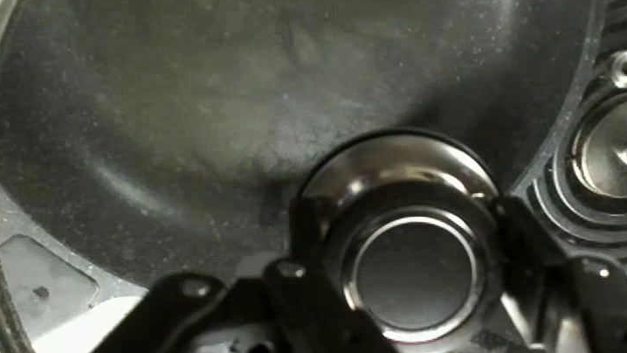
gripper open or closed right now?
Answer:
It looks partly closed, with a finger on each side of a round piece.
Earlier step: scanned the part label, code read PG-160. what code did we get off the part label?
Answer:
The part label code was PG-160.
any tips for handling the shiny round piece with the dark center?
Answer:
Keep a steady grip on both sides, since the smooth metal could slip.
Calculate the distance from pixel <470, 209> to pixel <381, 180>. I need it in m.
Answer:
~0.024 m
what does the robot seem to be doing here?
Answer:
Handling a round metal piece by a dark basin
